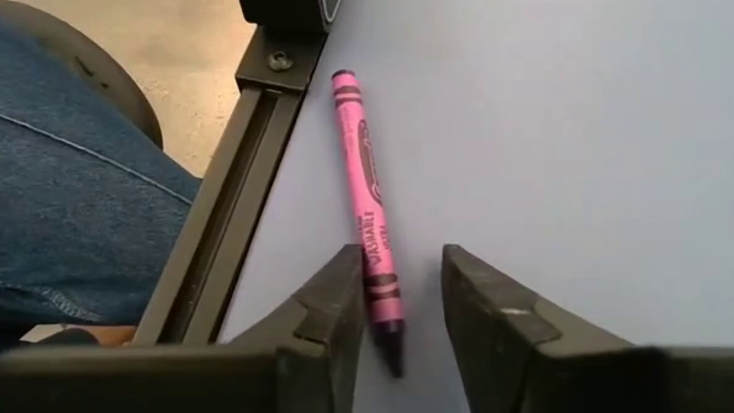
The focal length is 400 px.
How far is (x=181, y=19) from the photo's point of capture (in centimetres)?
99.3

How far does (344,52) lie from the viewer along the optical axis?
0.467 ft

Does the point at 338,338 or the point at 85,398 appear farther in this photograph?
the point at 338,338

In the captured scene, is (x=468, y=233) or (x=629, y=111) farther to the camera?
(x=629, y=111)

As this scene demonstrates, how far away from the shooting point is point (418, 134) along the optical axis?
0.424ft

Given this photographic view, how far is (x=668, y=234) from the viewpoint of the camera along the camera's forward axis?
0.12 metres

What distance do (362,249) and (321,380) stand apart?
5.2cm

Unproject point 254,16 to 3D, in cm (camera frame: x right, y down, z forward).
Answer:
(-3.5, -5.9, 12.3)

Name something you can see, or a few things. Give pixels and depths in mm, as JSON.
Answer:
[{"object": "pink crayon", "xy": [364, 178], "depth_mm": 114}]

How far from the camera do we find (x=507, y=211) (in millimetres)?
119

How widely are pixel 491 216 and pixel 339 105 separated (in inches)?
2.24

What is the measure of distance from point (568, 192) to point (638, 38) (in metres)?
0.08

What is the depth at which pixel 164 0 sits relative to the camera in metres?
1.01

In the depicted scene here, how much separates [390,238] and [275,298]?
0.04m

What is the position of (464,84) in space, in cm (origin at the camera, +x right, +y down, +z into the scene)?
(3.4, -4.2, 13.9)

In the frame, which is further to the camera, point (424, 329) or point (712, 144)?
point (712, 144)

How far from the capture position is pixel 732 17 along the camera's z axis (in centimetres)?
15.8

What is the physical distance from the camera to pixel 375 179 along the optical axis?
11.6cm
